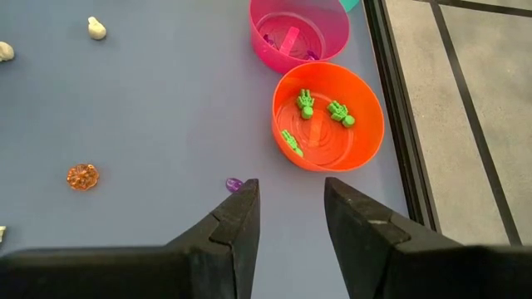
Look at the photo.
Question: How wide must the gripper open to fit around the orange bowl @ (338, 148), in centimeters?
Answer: Roughly 11.5 cm.

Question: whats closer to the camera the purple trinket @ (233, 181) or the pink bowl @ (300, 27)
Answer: Closer: the purple trinket

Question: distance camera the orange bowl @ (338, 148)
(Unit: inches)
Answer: Approximately 11.9 in.

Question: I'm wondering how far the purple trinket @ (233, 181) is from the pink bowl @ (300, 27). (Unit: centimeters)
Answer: Around 21.8 cm.

